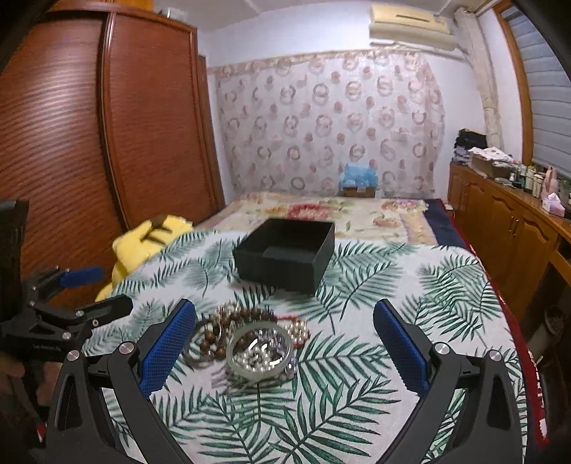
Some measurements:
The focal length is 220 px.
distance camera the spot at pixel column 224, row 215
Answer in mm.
approximately 1324 millimeters
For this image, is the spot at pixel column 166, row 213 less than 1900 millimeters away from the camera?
yes
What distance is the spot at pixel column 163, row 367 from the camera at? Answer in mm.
approximately 68 millimeters
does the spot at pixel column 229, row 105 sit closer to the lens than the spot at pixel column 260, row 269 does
no
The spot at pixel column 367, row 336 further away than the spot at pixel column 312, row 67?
no
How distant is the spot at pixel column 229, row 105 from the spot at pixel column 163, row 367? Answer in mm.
approximately 2517 millimeters
